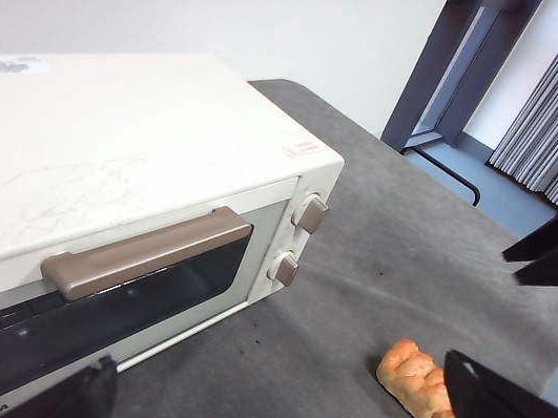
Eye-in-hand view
The actual length of the handle at [83, 273] is close to 13.3 cm.
Of the bread at [408, 373] and the handle at [83, 273], the one with the larger depth is the bread.
